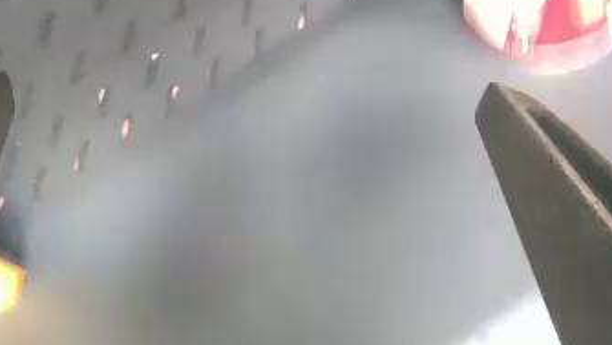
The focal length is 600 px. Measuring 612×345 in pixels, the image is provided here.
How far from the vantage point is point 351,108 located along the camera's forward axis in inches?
11.24

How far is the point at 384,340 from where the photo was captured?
241 mm

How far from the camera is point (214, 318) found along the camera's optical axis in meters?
0.252

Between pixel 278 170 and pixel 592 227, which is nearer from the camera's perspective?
pixel 592 227

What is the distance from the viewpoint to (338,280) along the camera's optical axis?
0.829ft

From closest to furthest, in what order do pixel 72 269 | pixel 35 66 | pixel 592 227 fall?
1. pixel 592 227
2. pixel 35 66
3. pixel 72 269

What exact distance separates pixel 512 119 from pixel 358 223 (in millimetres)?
148

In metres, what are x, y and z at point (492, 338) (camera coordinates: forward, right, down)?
(0.237, 0.066, 0.060)

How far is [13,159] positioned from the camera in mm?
255

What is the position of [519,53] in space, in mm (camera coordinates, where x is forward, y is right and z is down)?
(281, 92, -53)

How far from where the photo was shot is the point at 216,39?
0.884 feet

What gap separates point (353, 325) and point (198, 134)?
0.114 m

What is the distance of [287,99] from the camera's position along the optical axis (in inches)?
11.51

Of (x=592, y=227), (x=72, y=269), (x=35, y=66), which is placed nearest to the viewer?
(x=592, y=227)

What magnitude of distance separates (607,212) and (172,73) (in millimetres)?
211

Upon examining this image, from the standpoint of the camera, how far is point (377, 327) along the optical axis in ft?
0.797

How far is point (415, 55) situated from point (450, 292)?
0.111 metres

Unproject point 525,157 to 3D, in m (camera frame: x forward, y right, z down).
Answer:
(0.114, 0.038, -0.003)

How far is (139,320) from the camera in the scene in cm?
25.5

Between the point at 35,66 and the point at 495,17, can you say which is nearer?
the point at 35,66

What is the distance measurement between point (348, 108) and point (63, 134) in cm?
13.2

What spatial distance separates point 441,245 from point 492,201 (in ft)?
0.090

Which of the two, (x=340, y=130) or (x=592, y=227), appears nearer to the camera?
(x=592, y=227)
